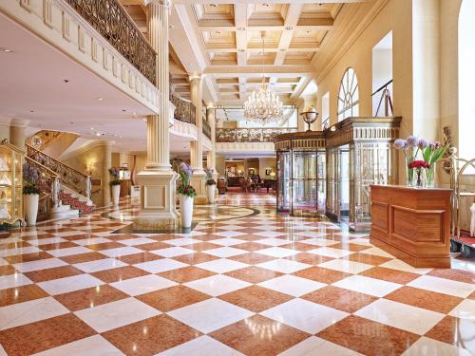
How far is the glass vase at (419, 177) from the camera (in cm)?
459.8
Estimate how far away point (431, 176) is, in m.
4.660
